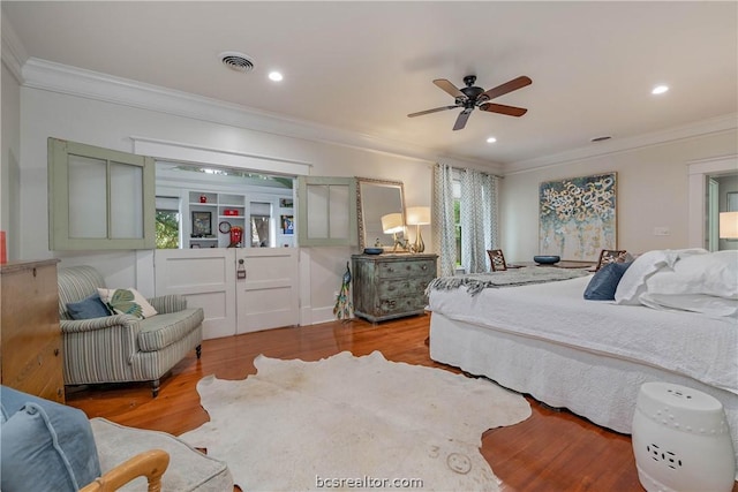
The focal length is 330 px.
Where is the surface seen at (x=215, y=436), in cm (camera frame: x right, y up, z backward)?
(-86, -106, -183)

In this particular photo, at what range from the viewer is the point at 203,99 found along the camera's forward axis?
3475mm

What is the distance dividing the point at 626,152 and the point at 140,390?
6618 millimetres

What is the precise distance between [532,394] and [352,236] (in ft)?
9.29

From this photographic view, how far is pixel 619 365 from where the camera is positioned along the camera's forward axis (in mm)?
1860

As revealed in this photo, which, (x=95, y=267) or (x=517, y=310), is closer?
(x=517, y=310)

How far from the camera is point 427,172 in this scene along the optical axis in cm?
550

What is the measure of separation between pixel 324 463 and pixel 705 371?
1.85 meters

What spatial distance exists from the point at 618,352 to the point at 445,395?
1.07 meters

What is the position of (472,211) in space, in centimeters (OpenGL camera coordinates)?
(188, 63, -599)

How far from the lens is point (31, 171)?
9.02 ft

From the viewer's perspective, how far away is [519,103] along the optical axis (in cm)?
366

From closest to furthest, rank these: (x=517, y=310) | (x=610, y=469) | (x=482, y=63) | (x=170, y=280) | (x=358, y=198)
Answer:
(x=610, y=469) < (x=517, y=310) < (x=482, y=63) < (x=170, y=280) < (x=358, y=198)

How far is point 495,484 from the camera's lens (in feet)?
4.83

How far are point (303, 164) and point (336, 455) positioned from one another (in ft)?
11.2

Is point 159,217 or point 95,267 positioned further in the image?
point 159,217

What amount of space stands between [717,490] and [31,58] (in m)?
5.01

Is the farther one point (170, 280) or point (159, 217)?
point (159, 217)

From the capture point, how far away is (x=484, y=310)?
2557 millimetres

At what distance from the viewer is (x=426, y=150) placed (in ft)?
17.7

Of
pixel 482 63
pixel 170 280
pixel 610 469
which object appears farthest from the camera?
pixel 170 280

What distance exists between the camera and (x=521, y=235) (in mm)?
6285

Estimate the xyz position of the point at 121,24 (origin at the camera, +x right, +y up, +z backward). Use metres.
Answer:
(-1.73, 1.55, -2.30)
